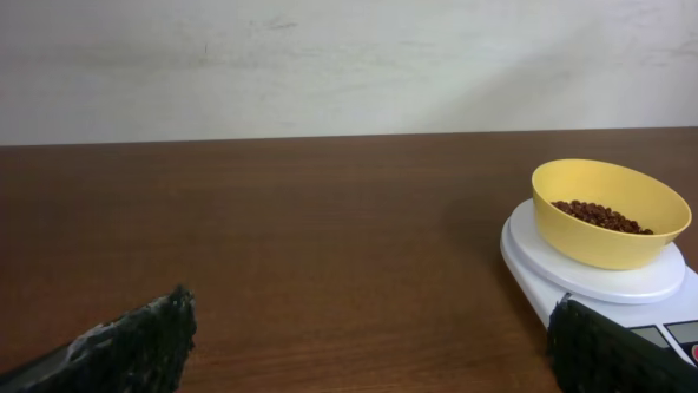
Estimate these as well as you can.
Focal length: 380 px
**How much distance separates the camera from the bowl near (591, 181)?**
0.374m.

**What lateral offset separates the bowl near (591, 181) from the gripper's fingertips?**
About 0.209m right, I think.

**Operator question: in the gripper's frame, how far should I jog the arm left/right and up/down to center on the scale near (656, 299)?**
It's 0.214m right and 0.137m down.

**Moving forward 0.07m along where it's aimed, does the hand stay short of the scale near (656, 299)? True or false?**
true

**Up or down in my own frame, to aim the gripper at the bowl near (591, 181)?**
It's down.

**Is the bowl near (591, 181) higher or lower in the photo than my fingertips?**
The bowl near (591, 181) is higher in the photo.

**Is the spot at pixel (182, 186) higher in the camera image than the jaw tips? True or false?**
True.

